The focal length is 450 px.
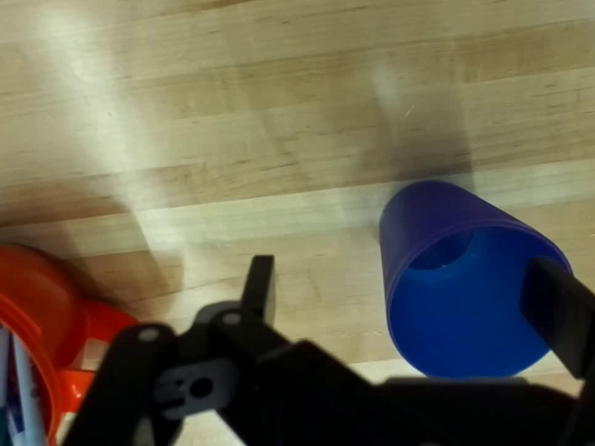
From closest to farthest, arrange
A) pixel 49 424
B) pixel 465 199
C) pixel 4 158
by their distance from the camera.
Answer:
pixel 465 199
pixel 49 424
pixel 4 158

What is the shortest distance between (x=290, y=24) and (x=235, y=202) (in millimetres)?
109

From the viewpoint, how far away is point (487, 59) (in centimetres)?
25.0

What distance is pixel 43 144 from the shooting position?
0.913ft

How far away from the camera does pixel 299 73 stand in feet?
0.845

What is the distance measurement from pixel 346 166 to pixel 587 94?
143 millimetres

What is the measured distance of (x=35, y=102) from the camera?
27.0 cm

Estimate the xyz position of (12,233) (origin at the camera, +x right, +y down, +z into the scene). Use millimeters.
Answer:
(-182, 7, 300)

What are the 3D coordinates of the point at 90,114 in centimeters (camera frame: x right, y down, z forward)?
(-12.1, -6.3, 27.1)

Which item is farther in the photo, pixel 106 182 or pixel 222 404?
pixel 106 182

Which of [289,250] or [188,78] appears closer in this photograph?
[188,78]

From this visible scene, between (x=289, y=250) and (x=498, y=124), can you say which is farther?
(x=289, y=250)

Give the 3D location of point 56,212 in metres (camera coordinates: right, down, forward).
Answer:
(-0.151, -0.006, 0.294)

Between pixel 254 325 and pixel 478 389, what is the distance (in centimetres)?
5.3

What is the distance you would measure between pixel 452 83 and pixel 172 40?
15.9 centimetres

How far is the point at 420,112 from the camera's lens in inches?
10.31

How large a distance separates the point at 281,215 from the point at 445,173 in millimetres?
105

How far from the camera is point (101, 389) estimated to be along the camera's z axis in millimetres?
90

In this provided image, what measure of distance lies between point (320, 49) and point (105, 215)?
0.167 meters

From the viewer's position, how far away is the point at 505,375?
200 millimetres

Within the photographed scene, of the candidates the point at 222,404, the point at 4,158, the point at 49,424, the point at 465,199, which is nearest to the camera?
the point at 222,404

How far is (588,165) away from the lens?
268 mm

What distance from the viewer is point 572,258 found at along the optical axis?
290mm
